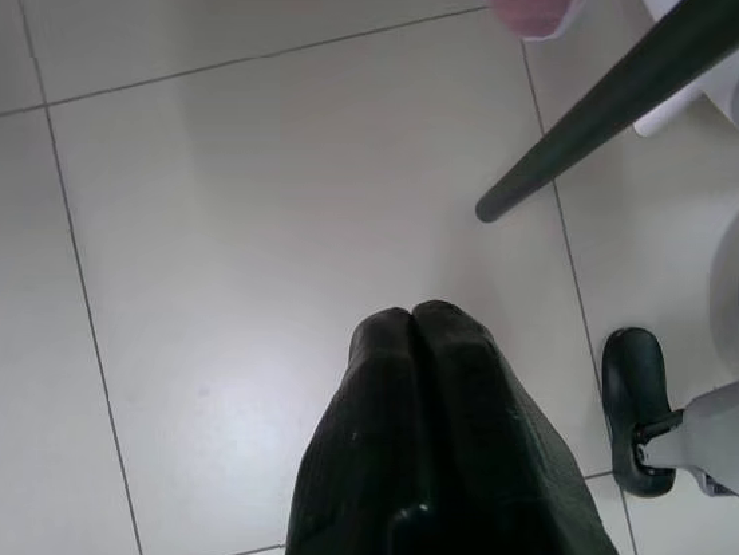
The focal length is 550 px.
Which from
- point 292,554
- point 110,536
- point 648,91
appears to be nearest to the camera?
point 292,554

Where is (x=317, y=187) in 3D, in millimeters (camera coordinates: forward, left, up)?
(651, 61, 108)

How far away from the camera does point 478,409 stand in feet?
0.208

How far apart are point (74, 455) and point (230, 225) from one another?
1.086ft

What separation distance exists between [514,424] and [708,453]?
1.576 ft

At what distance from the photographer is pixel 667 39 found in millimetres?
234

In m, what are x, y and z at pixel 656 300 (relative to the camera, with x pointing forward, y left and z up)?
(0.658, -0.354, -0.029)

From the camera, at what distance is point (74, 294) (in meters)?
0.643

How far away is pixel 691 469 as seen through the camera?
0.516 m

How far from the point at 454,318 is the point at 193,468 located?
63.6 centimetres

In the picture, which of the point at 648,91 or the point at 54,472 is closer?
the point at 648,91

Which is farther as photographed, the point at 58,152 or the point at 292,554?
the point at 58,152

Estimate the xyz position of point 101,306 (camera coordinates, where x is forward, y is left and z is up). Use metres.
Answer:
(0.640, 0.320, -0.035)

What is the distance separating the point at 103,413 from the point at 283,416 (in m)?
0.214

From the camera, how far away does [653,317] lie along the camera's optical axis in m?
0.657

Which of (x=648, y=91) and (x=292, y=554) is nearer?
(x=292, y=554)

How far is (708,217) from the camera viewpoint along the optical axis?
66.5cm

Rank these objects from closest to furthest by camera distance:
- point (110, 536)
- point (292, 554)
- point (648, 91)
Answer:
point (292, 554) → point (648, 91) → point (110, 536)

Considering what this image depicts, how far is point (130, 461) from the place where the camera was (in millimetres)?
633

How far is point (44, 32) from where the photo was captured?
670mm

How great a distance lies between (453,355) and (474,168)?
1.994 ft

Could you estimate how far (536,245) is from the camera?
0.656 m

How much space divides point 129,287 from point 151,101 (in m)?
0.229
